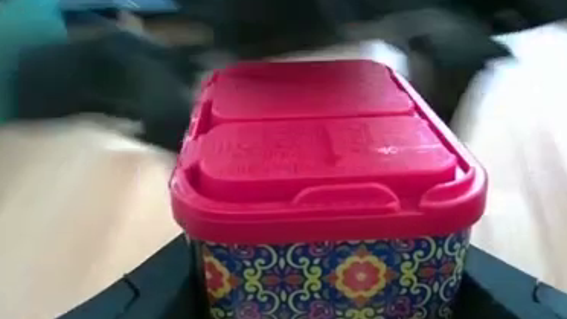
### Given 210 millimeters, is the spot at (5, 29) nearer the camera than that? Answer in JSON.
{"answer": false}

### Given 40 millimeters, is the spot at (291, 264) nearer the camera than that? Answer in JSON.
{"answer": false}

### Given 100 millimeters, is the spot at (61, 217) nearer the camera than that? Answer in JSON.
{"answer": false}

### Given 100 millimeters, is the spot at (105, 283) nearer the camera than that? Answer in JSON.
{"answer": false}

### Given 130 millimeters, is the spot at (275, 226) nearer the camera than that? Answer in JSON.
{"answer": true}

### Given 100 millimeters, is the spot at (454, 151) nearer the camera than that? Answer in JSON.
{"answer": true}

